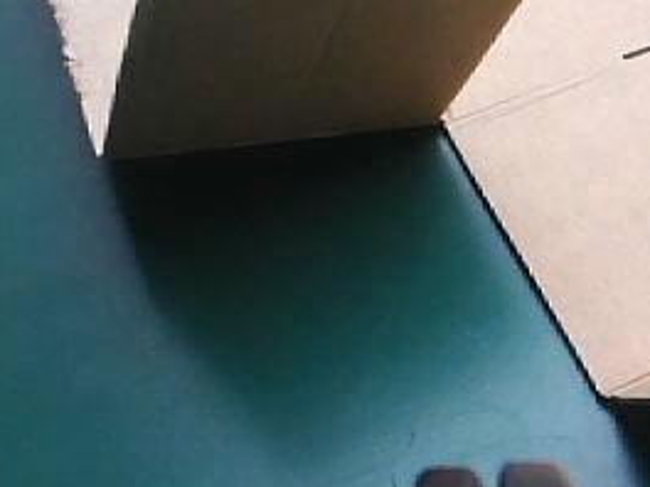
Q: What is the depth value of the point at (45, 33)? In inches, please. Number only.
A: 14.9
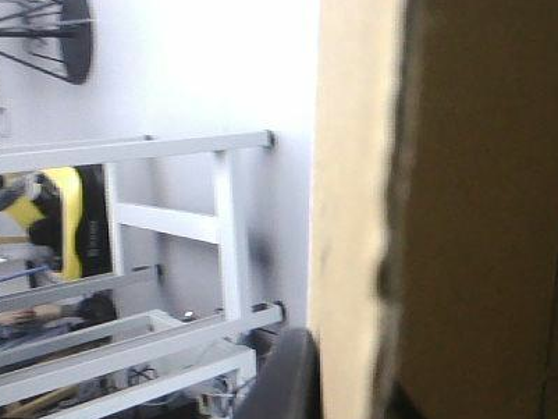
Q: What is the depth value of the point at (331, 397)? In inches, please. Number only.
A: 3.8
